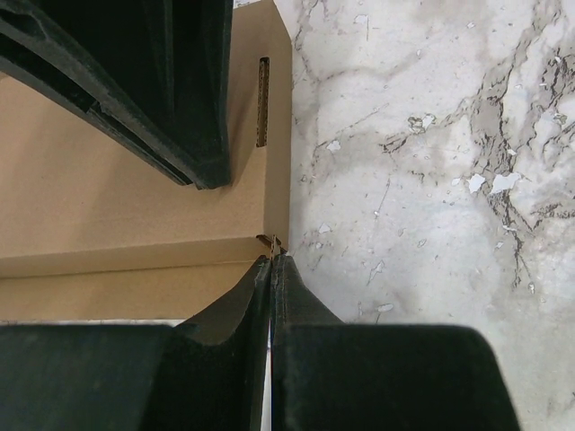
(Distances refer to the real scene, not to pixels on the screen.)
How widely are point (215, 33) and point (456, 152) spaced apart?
11.4 cm

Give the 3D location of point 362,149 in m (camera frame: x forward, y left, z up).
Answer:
(0.174, -0.035, 0.035)

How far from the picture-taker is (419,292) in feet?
0.476

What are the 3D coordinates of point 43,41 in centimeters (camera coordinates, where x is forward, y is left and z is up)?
(8.5, 6.0, 4.3)

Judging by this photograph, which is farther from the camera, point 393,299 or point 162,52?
point 393,299

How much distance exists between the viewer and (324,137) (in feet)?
0.599

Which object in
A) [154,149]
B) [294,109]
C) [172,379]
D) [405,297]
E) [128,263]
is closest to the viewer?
[172,379]

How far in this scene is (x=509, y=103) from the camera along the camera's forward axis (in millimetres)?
159

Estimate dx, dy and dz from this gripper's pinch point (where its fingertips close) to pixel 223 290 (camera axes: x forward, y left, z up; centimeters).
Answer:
(1.1, 2.4, -1.3)

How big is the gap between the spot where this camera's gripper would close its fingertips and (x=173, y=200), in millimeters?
53

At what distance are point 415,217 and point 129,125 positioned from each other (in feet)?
0.390

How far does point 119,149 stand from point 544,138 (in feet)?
0.645

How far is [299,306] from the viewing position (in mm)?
89

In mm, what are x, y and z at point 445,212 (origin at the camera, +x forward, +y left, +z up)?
(152, -67, 3)

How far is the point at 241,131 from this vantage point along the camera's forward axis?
158mm

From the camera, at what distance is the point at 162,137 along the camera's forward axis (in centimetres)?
11.7

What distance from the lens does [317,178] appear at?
0.578 ft

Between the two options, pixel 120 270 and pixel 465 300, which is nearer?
pixel 465 300

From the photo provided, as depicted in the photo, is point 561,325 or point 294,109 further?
point 294,109

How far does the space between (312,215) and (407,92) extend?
0.079 meters

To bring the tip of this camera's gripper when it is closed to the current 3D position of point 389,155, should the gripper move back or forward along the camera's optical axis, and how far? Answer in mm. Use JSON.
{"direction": "forward", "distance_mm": 19}

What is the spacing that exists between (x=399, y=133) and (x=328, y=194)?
0.046 metres

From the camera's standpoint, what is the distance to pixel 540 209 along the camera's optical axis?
0.462 feet

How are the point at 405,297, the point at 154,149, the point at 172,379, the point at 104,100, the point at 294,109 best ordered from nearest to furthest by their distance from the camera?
the point at 172,379 → the point at 104,100 → the point at 154,149 → the point at 405,297 → the point at 294,109

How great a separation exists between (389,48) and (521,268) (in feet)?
0.420

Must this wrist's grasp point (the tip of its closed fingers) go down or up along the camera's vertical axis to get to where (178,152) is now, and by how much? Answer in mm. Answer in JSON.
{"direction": "up", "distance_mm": 42}

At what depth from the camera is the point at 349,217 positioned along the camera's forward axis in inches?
6.48
